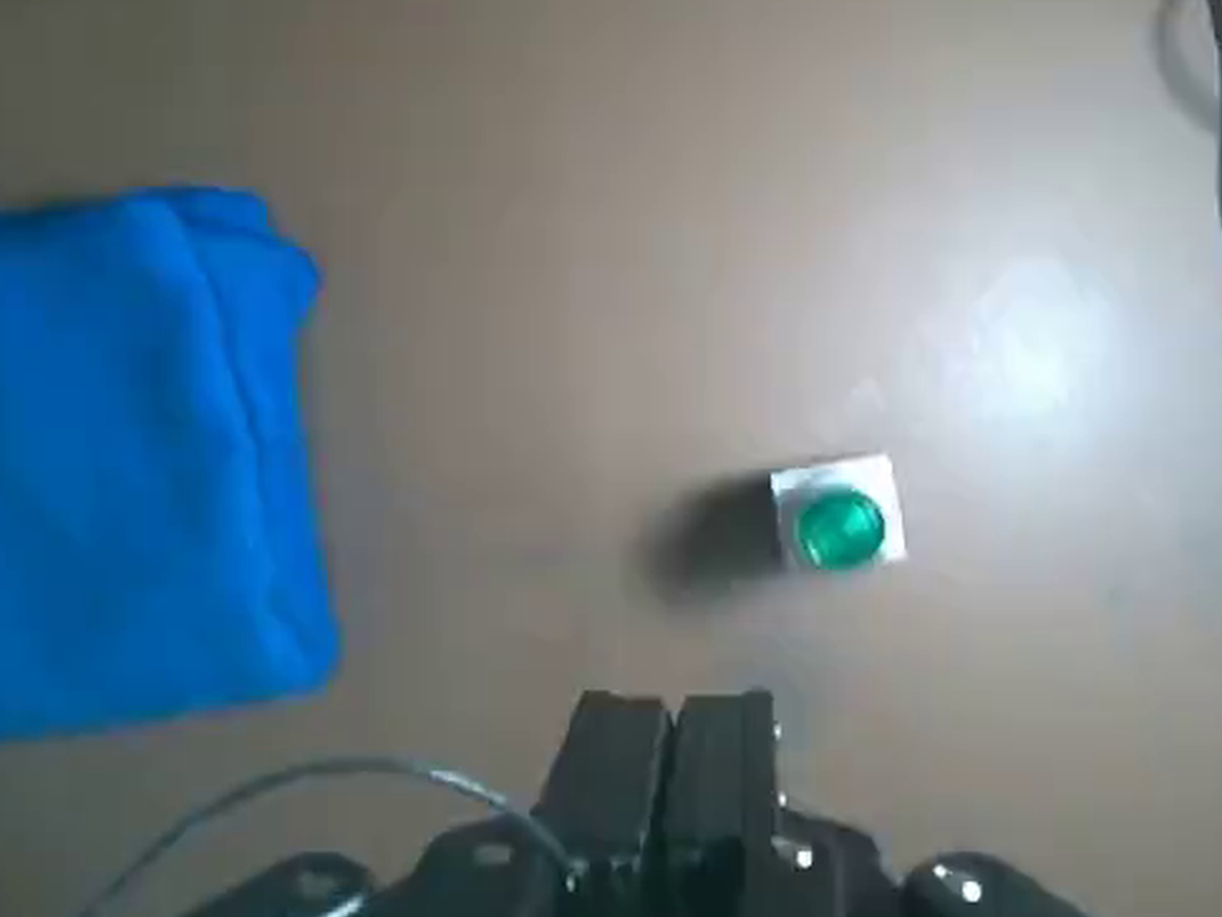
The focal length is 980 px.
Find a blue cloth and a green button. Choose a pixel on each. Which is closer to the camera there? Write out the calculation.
Blue cloth: at (122, 565), depth ≈ 32.2 cm
Green button: at (840, 530), depth ≈ 25.9 cm
Compare the depths: 25.9 < 32.2
Closer: green button
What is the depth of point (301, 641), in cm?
33.2
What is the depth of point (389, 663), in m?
0.348
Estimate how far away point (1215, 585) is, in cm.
33.7
